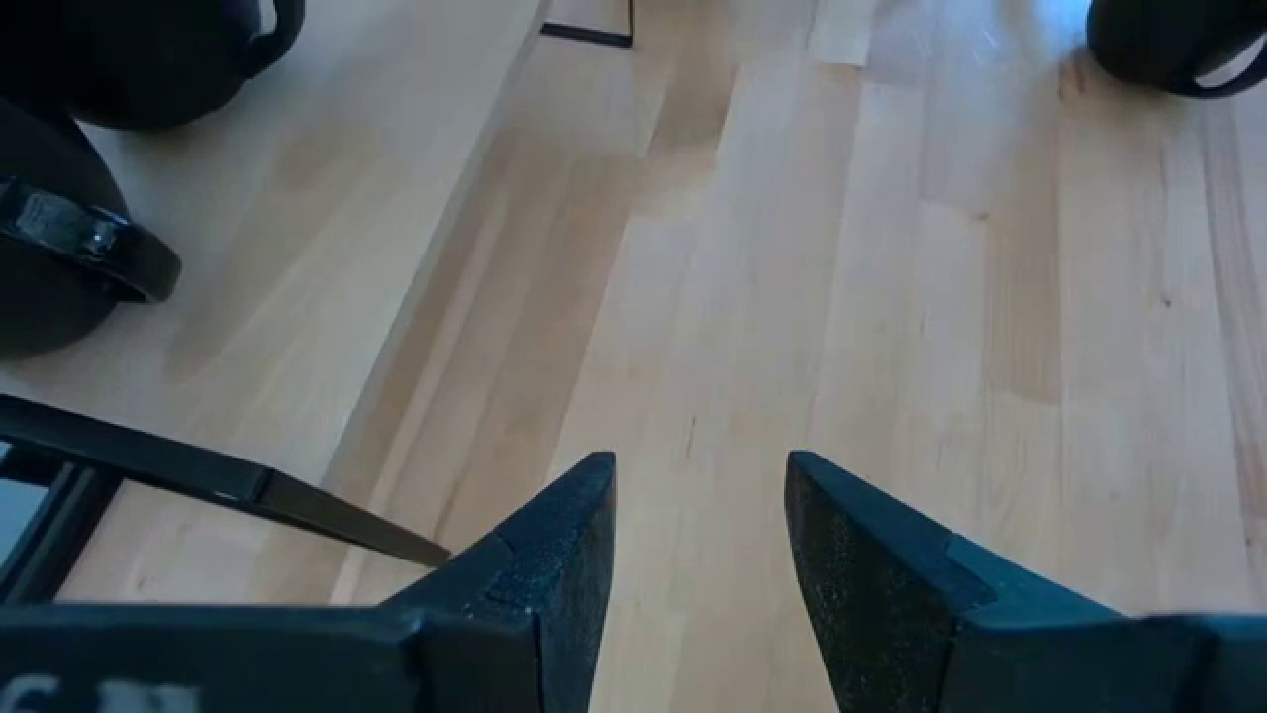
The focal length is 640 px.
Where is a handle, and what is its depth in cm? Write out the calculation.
Pixel: (90, 236)
Edges: (72, 261), (101, 208)
Size in the image = √((101 - 72)² + (261 - 208)²) = 60 px
True size ≈ 1.9 cm
Distance = focal length × true size / size in the image = 640 × 1.9 / 60 = 20.3 cm
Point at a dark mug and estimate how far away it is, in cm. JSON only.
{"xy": [161, 58], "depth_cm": 24.0}
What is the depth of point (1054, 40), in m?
0.488
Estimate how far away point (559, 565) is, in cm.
6.6
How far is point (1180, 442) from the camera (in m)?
0.361
